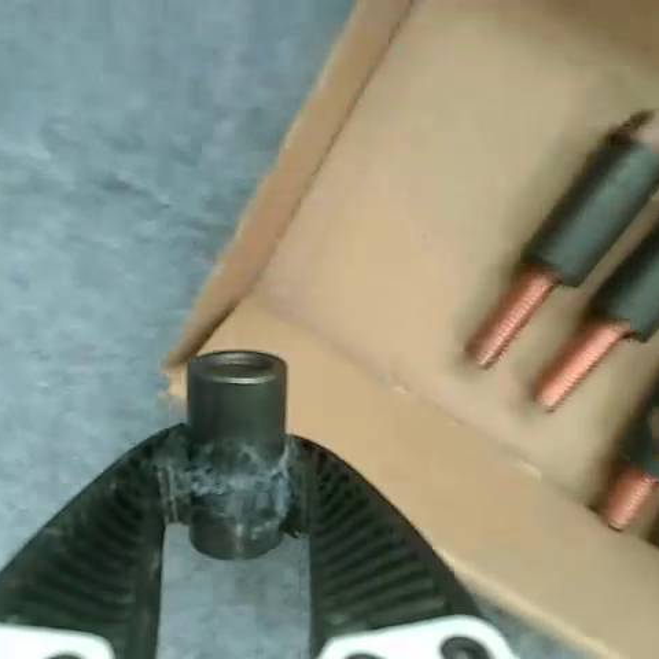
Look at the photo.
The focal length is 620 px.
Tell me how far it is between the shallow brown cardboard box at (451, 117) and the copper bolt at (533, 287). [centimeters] 5.1 cm.
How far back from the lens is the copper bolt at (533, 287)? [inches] 6.3 in.
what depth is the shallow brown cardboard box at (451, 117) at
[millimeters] 169 mm.
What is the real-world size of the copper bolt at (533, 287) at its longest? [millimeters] 29 mm.
